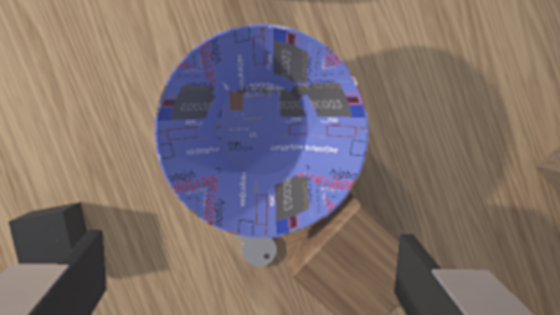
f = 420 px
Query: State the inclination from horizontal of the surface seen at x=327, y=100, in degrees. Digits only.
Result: 53
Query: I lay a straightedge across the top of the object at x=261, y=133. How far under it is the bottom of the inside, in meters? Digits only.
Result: 0.038
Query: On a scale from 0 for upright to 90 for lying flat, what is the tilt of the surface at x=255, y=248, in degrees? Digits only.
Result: 90
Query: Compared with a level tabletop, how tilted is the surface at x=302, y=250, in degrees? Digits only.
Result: 89
